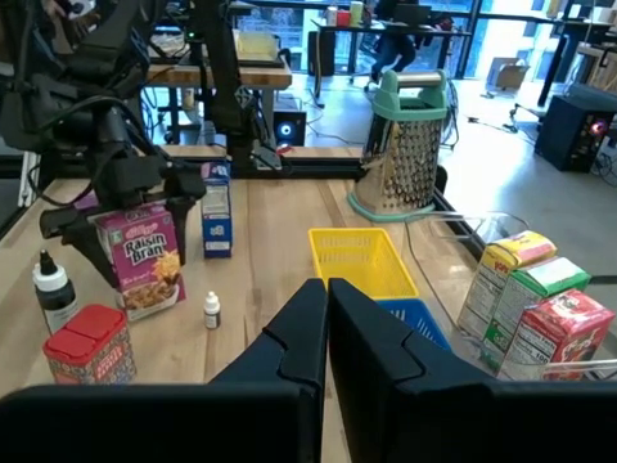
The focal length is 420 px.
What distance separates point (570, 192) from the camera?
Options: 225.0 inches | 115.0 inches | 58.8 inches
115.0 inches
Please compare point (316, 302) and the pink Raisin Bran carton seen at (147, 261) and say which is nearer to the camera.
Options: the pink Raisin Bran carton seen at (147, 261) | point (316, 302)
point (316, 302)
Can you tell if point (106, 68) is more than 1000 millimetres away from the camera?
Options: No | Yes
No
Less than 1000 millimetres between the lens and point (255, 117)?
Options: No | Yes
Yes
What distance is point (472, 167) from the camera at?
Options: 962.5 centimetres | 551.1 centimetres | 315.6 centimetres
315.6 centimetres
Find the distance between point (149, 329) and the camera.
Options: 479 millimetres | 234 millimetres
479 millimetres
